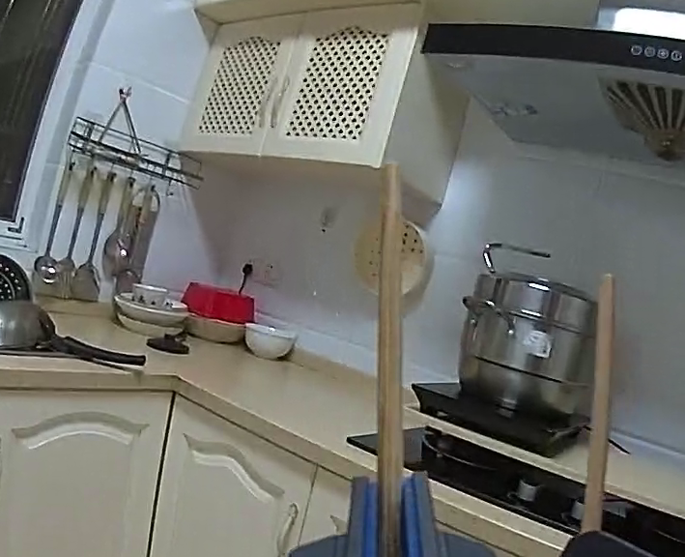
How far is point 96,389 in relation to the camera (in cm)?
106.8

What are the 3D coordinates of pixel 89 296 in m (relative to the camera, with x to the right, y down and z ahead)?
(-0.728, 0.037, 1.606)

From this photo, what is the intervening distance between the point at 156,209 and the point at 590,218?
4.037 ft

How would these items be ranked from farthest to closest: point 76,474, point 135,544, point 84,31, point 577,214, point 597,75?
point 84,31 → point 577,214 → point 135,544 → point 76,474 → point 597,75

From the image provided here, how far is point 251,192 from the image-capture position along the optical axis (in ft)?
6.479

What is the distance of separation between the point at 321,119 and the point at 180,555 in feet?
3.510

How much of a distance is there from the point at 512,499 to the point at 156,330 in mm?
1064

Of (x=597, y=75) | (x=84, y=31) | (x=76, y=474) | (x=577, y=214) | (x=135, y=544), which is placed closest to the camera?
(x=597, y=75)

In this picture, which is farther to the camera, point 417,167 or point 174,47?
point 174,47

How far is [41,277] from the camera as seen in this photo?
4.831 feet

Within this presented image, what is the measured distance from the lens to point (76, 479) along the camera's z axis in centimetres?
104.9

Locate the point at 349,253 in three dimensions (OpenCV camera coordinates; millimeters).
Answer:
(19, -71, 1714)

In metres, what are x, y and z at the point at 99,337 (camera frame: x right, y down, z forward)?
(-0.576, 0.127, 1.326)

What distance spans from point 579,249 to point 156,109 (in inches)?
49.06

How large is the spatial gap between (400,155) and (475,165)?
10.68 inches

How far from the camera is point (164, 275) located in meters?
1.832

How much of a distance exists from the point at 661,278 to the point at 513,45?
2.112ft

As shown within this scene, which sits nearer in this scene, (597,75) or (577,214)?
(597,75)

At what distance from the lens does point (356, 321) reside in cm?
167.0

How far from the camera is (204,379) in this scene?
1265mm

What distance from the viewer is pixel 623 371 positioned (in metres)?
1.242

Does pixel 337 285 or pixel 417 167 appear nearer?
pixel 417 167

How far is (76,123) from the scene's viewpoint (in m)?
1.486
